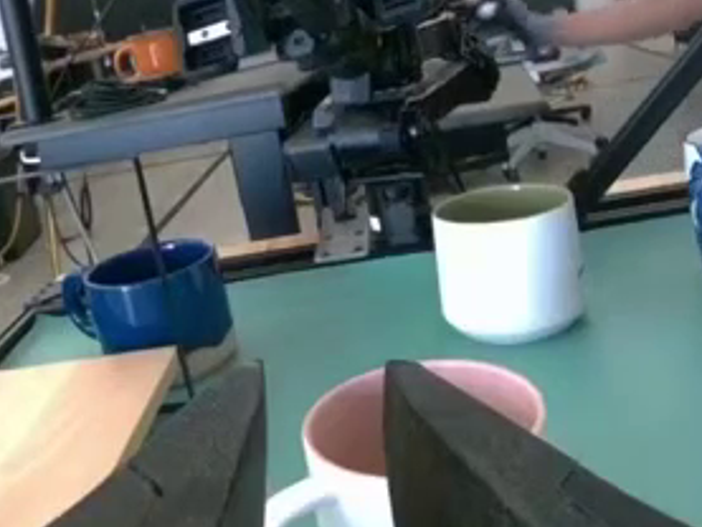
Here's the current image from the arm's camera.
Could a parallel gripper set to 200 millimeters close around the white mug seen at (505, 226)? yes
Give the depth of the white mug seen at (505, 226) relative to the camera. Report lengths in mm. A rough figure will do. 537
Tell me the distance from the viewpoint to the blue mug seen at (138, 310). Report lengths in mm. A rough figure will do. 598
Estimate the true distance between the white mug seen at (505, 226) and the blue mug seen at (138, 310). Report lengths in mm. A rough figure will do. 263
